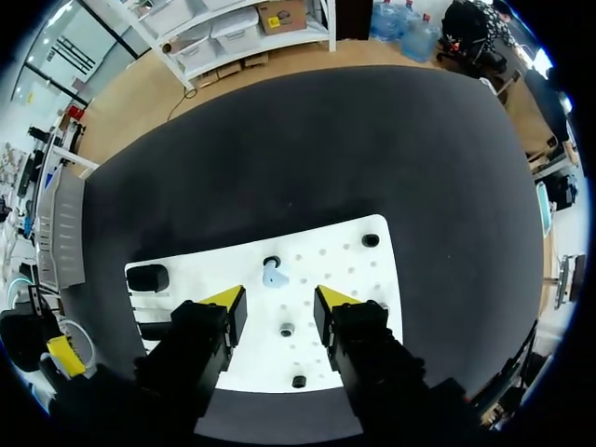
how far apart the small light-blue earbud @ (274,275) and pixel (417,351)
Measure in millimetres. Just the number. 168
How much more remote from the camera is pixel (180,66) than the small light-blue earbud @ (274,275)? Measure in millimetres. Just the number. 856
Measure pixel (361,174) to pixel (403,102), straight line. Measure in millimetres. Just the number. 115
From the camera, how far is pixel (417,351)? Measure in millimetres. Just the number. 129
